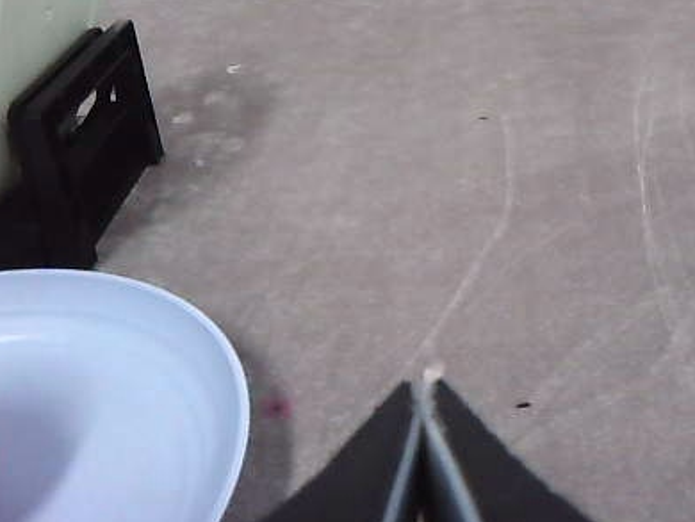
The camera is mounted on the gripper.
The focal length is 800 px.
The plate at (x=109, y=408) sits 300mm from the camera.
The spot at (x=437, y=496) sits 106mm from the camera.
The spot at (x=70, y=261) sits 370mm from the camera.
